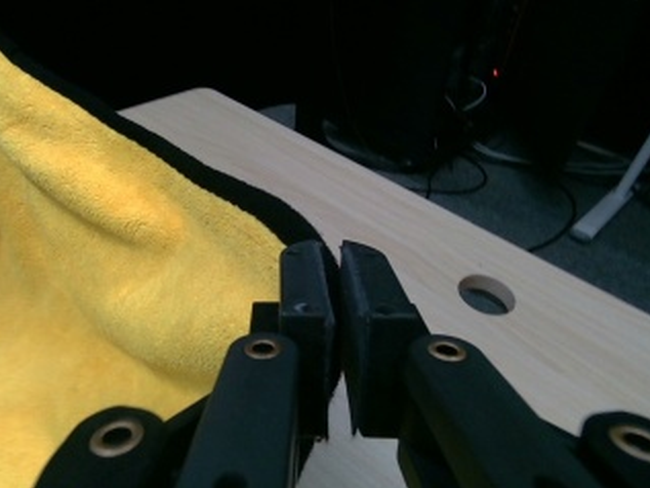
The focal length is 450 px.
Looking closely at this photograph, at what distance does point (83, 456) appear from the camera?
49 millimetres

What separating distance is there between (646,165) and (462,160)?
706 millimetres

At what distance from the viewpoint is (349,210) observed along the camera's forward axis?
1.604 feet

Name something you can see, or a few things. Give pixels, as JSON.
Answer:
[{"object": "cloth", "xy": [85, 275]}]

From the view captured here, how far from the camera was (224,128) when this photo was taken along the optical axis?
0.603 m

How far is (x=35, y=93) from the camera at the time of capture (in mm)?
216

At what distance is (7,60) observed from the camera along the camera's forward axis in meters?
0.233

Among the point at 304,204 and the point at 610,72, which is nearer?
the point at 304,204

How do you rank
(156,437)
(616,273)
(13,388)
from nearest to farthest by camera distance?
(156,437) < (13,388) < (616,273)

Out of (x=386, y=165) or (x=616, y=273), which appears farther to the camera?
(x=386, y=165)

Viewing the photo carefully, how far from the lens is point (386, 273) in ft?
0.297

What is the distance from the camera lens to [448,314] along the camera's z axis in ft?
1.276

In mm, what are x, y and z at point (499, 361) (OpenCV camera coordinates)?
(134, 91, 357)

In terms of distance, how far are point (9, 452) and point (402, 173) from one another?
1688 mm

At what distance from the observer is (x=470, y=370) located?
0.067 metres

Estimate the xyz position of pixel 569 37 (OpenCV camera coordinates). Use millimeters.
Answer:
(798, -678, 1533)

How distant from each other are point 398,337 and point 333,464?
0.241m

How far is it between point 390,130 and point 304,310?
66.93 inches
